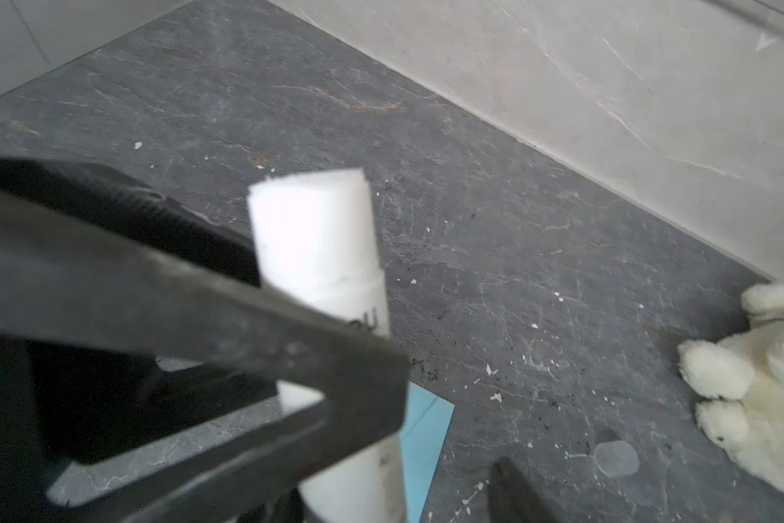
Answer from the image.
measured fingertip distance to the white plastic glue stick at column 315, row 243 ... 6cm
